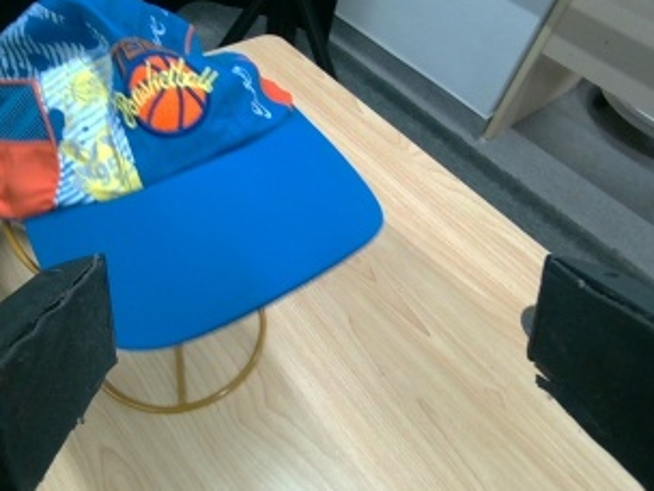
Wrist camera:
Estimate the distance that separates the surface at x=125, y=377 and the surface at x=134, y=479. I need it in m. 0.077 m
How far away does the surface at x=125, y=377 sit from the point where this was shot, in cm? 36.3 cm
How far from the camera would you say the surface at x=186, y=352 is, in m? 0.386 m
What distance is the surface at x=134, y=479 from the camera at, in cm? 32.2 cm
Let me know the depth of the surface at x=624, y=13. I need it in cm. 120.4 cm
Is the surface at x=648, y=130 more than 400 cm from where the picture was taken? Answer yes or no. no
